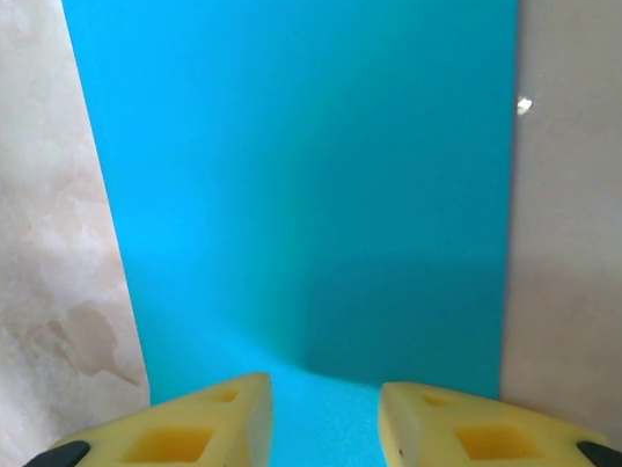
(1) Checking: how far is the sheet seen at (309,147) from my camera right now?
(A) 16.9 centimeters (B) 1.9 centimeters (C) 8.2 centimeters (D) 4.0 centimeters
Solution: (C)
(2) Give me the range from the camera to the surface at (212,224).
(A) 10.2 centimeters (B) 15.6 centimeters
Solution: (A)
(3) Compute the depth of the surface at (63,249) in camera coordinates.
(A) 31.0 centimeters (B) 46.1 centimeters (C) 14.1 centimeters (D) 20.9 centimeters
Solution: (C)
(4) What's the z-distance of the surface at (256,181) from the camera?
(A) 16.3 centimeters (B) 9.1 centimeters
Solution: (B)
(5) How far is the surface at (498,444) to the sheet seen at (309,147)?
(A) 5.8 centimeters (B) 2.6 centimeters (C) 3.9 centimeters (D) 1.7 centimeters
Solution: (A)
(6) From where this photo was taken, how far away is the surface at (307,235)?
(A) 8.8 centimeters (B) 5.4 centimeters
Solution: (A)
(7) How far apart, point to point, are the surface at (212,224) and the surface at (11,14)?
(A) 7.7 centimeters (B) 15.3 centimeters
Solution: (A)
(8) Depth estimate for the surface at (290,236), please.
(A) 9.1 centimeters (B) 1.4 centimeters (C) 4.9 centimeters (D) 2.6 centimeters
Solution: (A)
